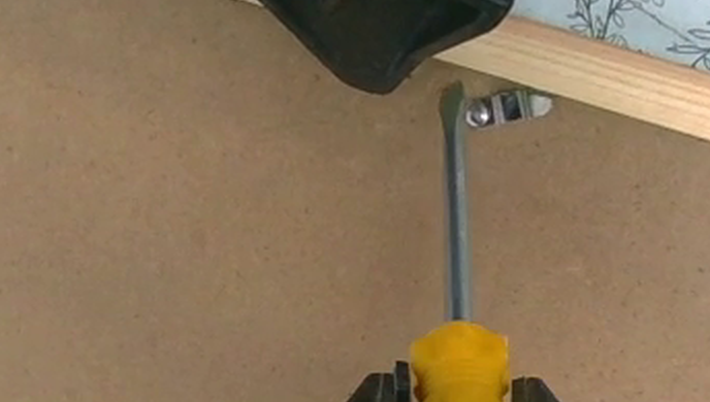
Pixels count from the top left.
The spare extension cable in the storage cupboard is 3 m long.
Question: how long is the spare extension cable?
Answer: 3 m

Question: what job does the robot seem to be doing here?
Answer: It seems to be using a flat-bladed tool on a small metal fastener on a brown board.

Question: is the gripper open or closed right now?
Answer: Closed around a yellow handle

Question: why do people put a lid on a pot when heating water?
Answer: It keeps the heat and steam in, so the water boils sooner.

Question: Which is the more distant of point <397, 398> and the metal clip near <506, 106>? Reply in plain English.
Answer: The metal clip near <506, 106> is the farther one.

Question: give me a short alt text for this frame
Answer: Screwdriver beside a small metal fastener

